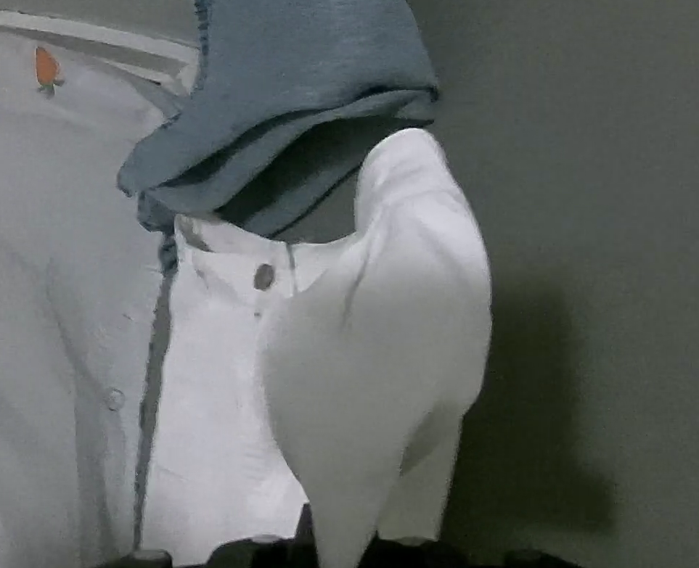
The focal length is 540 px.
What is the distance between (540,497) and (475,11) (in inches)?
8.10

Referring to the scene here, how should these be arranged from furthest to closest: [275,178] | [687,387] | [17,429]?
[17,429] > [275,178] > [687,387]

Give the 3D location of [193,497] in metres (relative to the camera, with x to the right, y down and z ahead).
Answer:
(-0.114, 0.151, 0.353)

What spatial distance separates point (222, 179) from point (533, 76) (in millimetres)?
188

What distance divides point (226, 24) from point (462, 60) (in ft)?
0.82

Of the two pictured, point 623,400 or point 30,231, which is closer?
point 623,400

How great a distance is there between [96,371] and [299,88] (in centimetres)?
54.7

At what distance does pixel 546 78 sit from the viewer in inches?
7.14

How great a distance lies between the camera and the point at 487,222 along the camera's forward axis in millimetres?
197

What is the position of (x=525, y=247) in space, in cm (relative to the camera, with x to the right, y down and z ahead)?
(6.1, -1.4, 17.9)

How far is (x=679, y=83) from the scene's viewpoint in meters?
0.13

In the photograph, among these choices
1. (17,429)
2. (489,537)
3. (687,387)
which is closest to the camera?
(687,387)

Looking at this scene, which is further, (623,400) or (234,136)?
(234,136)

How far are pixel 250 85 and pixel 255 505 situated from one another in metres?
0.23

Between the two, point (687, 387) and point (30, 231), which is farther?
point (30, 231)

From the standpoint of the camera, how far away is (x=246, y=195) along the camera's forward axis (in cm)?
36.5

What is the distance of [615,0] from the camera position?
157 mm

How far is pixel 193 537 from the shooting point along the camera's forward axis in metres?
0.36

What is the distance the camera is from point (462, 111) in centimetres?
22.0

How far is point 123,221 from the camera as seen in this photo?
2.081 feet

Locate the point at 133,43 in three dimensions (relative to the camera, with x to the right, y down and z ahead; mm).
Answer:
(-282, -334, 630)

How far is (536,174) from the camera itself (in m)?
0.18

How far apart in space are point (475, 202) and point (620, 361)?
89mm
